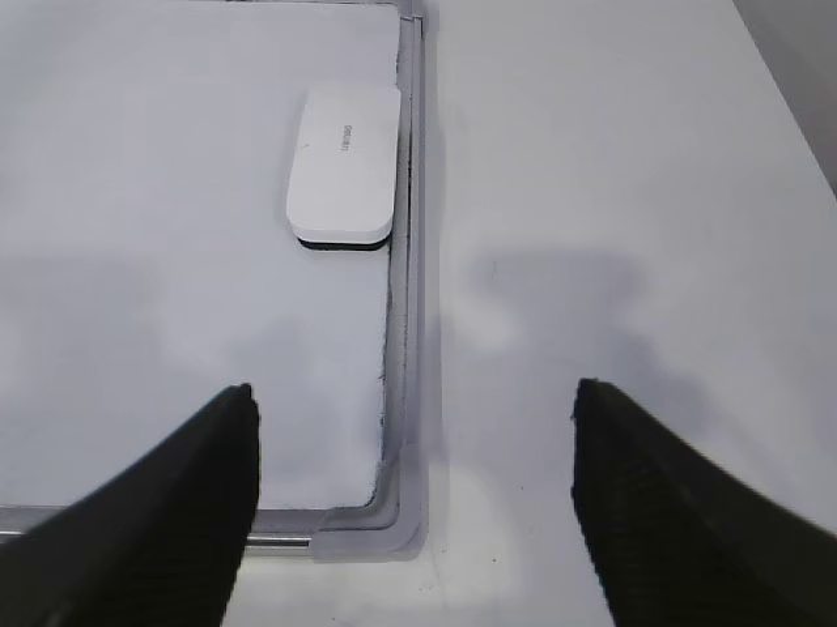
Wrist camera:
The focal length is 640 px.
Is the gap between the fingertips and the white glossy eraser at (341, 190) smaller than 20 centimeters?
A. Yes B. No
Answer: B. No
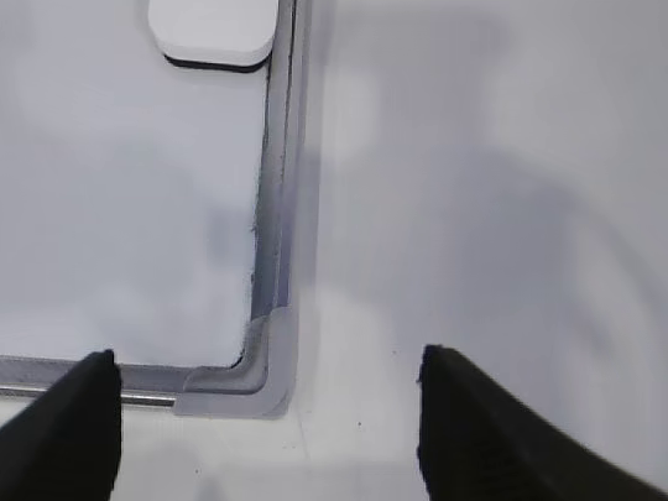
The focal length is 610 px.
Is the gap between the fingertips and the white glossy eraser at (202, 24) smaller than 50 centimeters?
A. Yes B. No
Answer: A. Yes
